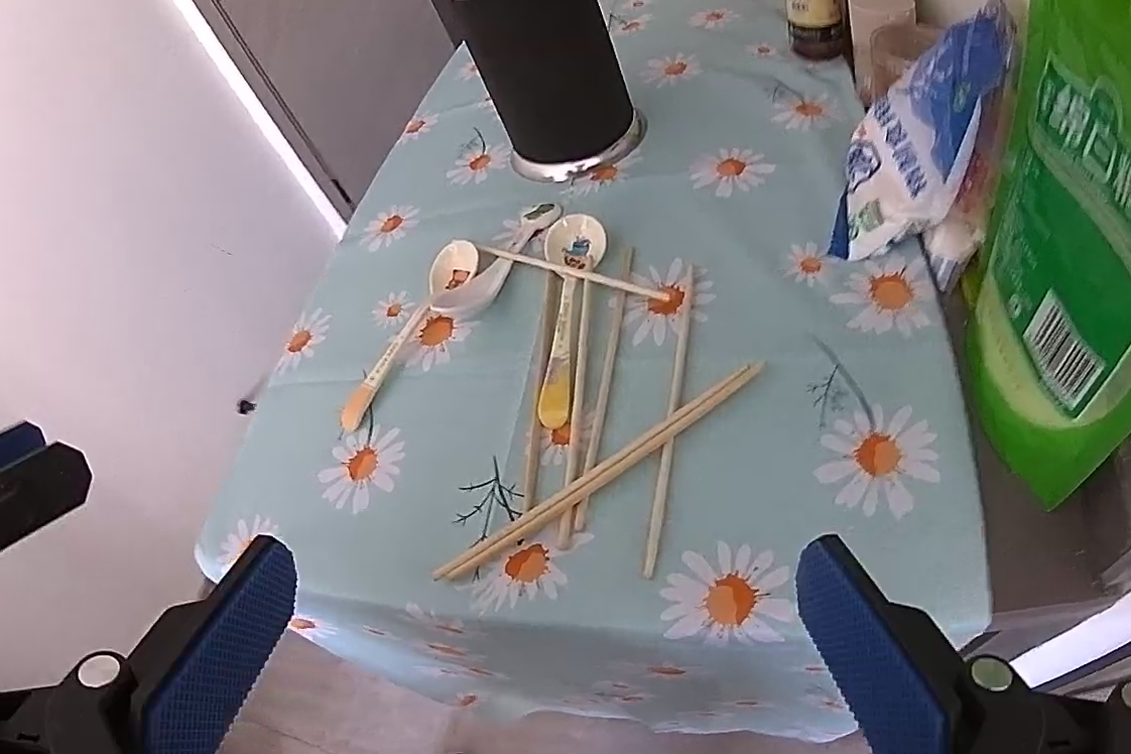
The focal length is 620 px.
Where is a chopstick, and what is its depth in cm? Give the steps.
Location: (533, 520)
Endpoints: (443, 579), (764, 365)
Span in pixels = sqrt((764 - 443)**2 + (579 - 365)**2) = 386 px
Actual span ~ 20.0 cm
Depth = focal length * actual span / span in pixels = 620 * 20.0 / 386 = 32.1 cm
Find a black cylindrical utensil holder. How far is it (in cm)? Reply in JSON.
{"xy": [533, 24], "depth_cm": 38.3}
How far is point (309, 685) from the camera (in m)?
1.256
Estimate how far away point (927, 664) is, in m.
0.064
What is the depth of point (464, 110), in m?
0.629
